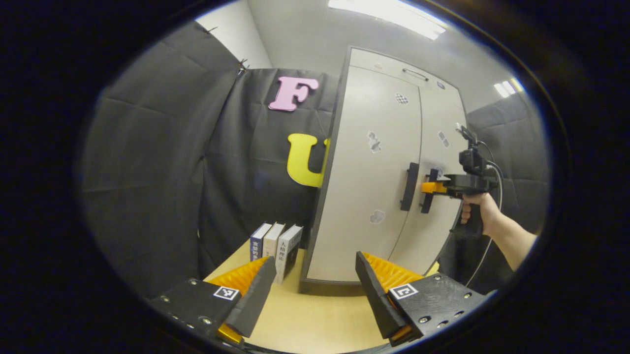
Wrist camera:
the spot at [242, 111] camera depth ... 35.8in
nearer the camera, the spot at [342, 293] or the spot at [264, 201] ... The spot at [342, 293]
the spot at [201, 201] distance to camera ... 35.3in
sensor-to-spot at [440, 137] distance ... 16.6in
less depth (the spot at [346, 173] vs the spot at [317, 158]) ... The spot at [346, 173]
the spot at [440, 137] / the spot at [317, 158] distance ... 27.2in
dist the spot at [242, 111] to the spot at [346, 173] ... 35.7in
